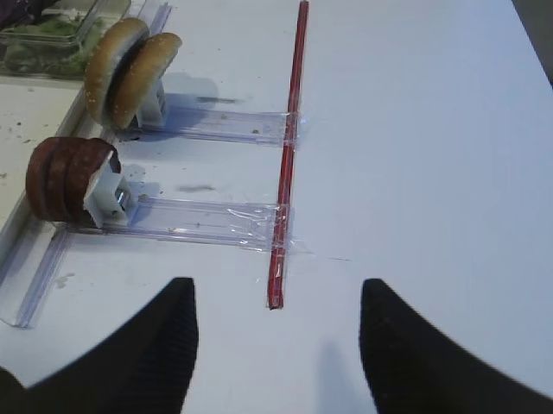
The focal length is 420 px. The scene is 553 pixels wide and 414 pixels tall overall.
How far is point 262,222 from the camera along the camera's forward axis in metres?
0.34

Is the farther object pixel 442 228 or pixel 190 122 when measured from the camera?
pixel 190 122

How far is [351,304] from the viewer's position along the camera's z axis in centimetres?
29.7

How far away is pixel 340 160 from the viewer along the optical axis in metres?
0.38

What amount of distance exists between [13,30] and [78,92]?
9.1 cm

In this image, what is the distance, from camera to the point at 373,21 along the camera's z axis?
1.664 ft

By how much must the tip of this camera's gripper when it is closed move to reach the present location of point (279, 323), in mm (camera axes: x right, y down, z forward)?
(1, 56, 169)

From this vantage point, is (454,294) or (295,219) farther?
(295,219)

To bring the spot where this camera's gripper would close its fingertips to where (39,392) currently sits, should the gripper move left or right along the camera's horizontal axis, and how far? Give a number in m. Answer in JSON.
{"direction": "left", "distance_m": 0.037}

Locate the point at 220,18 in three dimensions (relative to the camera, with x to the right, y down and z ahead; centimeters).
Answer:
(-6.9, -20.9, 50.4)

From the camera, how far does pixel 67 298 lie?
296 millimetres

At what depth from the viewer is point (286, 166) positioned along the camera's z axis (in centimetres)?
37.1

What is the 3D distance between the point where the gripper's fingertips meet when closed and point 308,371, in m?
0.17

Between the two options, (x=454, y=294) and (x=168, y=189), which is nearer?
(x=454, y=294)

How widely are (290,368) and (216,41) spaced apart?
1.175 ft

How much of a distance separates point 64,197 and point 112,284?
69 mm

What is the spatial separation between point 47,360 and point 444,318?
263 mm

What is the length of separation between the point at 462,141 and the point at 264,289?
0.23 m

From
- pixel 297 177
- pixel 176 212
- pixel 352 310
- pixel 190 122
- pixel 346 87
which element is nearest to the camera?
pixel 352 310

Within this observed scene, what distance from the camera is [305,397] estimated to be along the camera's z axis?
0.857 feet

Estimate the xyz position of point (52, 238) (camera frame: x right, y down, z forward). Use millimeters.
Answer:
(-173, 34, 324)

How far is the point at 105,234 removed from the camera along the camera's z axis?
0.33 meters

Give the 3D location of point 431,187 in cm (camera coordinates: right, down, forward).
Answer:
(13.0, -0.5, 36.0)

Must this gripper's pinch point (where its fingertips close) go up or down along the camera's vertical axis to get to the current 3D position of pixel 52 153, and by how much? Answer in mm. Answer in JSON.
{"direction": "up", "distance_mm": 60}

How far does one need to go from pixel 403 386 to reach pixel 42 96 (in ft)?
1.44

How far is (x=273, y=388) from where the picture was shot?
0.26 m

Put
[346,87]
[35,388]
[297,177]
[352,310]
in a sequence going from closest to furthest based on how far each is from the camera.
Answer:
1. [35,388]
2. [352,310]
3. [297,177]
4. [346,87]
